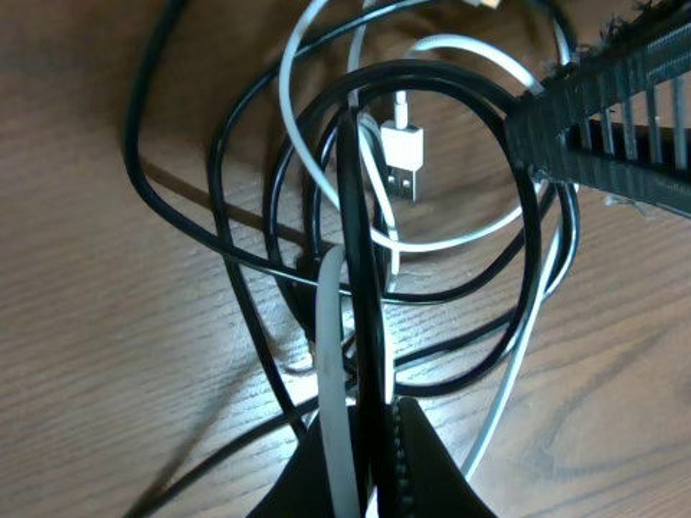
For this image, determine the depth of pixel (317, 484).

Pixel (317, 484) lies at roughly 6.1 cm from the camera.

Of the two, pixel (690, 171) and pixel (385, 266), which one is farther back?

Of the pair pixel (690, 171) and pixel (385, 266), the one farther out is pixel (385, 266).

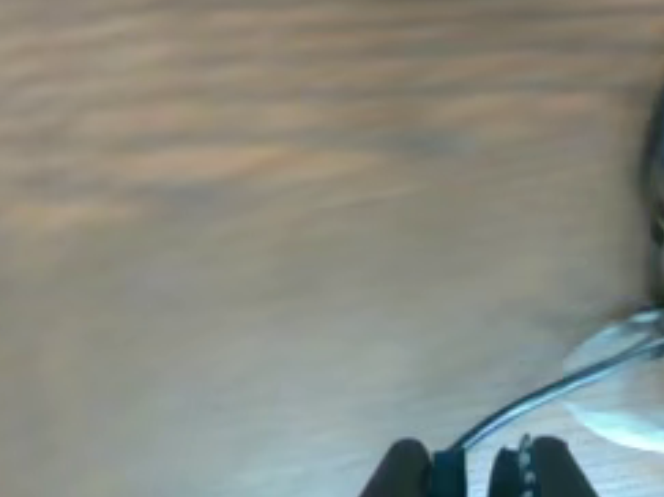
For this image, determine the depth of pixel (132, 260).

Pixel (132, 260) lies at roughly 32.1 cm from the camera.

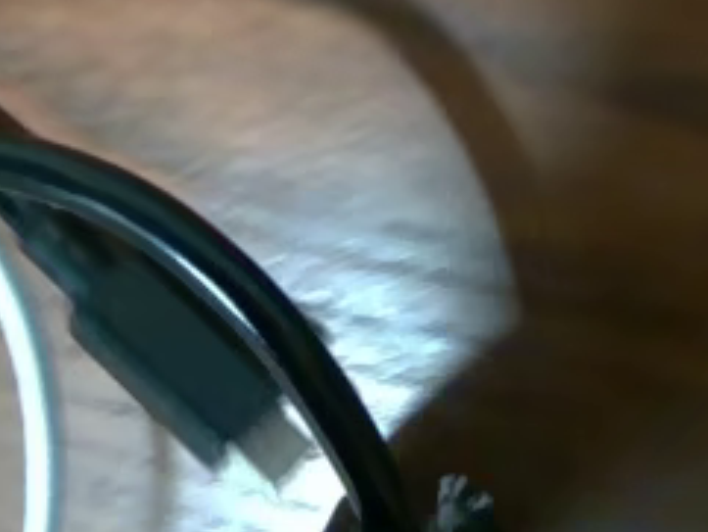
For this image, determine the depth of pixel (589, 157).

Pixel (589, 157) lies at roughly 8.3 cm from the camera.

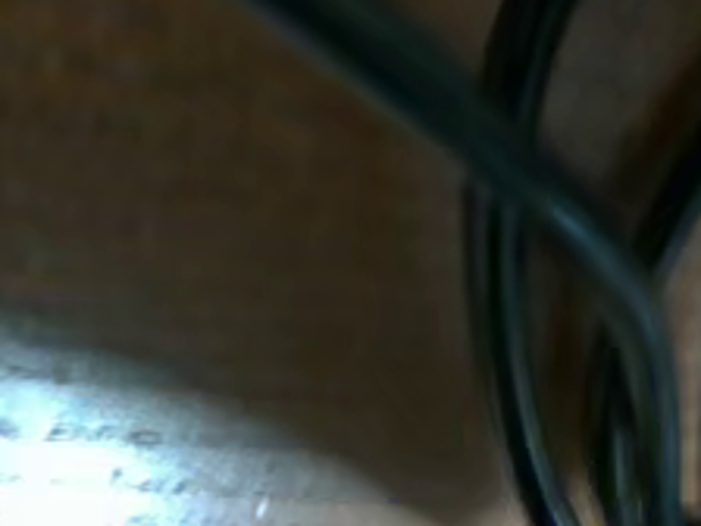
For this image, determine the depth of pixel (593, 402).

Pixel (593, 402) lies at roughly 9.9 cm from the camera.

